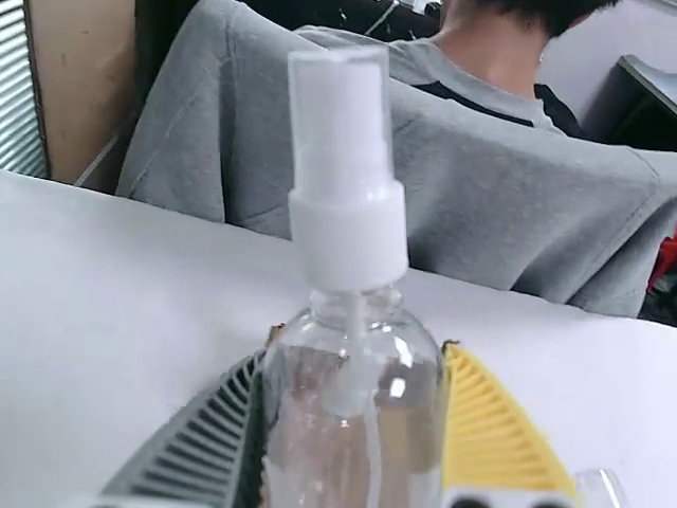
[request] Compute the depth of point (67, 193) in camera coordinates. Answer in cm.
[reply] Measured from the camera, point (67, 193) is 43.9 cm away.
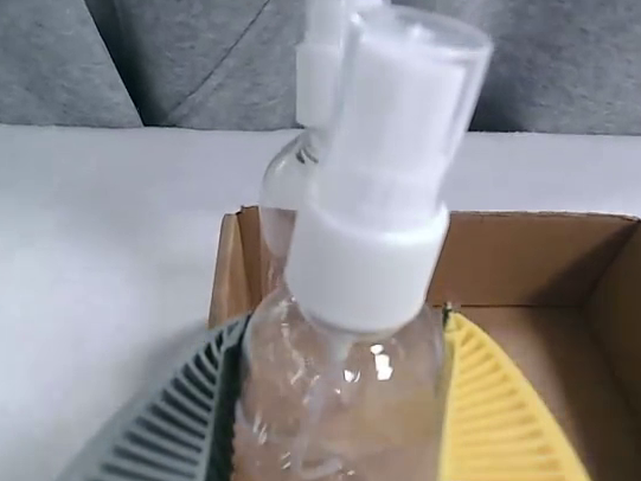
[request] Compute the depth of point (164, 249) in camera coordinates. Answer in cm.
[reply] Measured from the camera, point (164, 249) is 32.4 cm away.
